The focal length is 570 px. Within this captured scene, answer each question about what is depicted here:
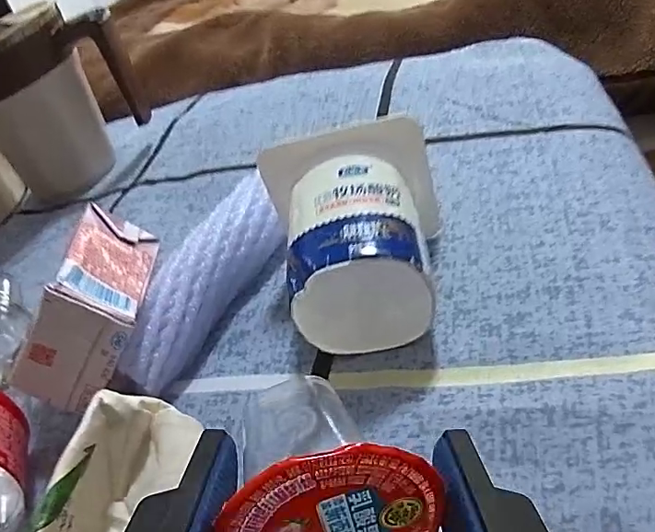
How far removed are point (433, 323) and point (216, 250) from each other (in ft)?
0.291

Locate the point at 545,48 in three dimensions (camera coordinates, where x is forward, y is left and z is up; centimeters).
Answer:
(36.9, -15.6, 16.0)

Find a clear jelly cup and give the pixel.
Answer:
(328,530)

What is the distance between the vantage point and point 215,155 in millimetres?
348

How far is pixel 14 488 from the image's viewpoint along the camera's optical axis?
16.5 centimetres

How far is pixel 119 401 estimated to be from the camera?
15.8cm

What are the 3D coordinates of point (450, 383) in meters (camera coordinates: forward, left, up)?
(0.175, -0.039, -0.037)

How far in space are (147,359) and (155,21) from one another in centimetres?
75.6

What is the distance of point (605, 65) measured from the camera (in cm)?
45.4

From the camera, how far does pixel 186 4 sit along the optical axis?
861mm

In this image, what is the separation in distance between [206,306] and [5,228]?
10.15 inches

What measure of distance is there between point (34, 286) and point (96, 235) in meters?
0.121

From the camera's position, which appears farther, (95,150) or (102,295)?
(95,150)

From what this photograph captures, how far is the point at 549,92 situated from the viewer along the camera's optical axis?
1.008 feet

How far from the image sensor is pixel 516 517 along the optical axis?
85 mm

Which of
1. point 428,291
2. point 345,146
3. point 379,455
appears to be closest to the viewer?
point 379,455

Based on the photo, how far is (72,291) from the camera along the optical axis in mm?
173

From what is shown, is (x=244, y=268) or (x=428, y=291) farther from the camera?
(x=244, y=268)
